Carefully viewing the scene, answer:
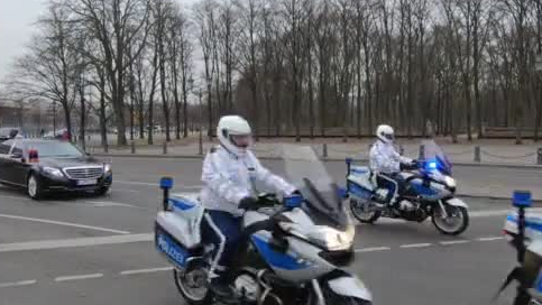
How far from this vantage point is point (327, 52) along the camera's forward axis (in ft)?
198

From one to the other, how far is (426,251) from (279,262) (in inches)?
168

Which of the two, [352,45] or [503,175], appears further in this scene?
[352,45]

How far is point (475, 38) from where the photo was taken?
49266 millimetres

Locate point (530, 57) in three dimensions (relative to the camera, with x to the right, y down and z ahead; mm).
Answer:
(22391, -8192, 47543)

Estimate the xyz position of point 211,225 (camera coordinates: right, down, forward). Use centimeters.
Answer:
(-52, 65, 491)

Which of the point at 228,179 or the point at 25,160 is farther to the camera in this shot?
the point at 25,160

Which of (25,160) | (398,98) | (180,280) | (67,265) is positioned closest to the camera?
(180,280)

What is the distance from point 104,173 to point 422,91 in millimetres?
49173

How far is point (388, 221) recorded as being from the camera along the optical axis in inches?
412

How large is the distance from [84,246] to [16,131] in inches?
1756

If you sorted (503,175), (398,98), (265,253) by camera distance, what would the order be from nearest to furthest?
(265,253) → (503,175) → (398,98)

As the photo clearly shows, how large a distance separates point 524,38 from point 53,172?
4349 centimetres

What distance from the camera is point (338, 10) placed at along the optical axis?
189 ft

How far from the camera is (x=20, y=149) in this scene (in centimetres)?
1475

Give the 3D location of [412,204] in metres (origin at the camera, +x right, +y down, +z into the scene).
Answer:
(2.39, 0.88, 9.36)

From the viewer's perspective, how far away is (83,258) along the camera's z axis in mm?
7633

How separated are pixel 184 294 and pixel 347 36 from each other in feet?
181

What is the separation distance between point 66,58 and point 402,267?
4764cm

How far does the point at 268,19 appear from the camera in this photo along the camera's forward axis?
6032 cm

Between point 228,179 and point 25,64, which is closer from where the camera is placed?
point 228,179

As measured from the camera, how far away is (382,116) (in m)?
64.7

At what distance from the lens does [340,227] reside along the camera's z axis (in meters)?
4.15
